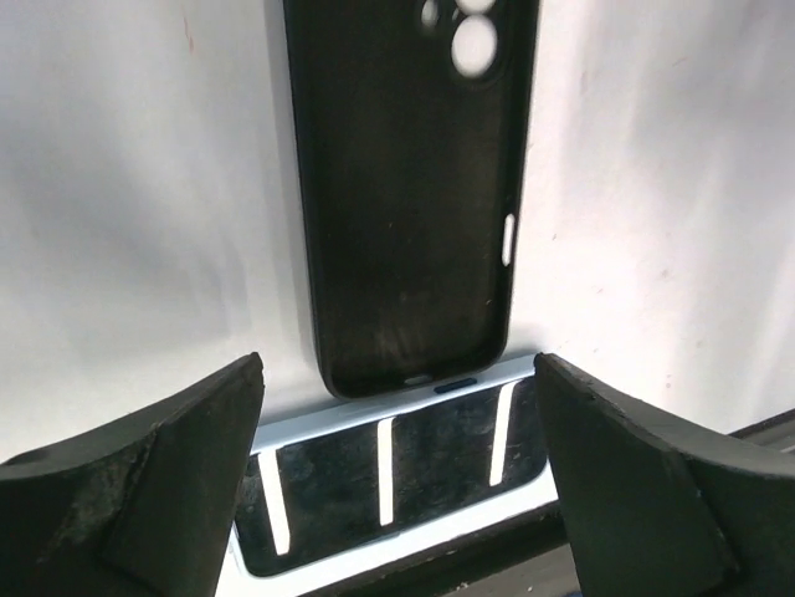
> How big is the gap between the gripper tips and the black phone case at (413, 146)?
About 0.069m.
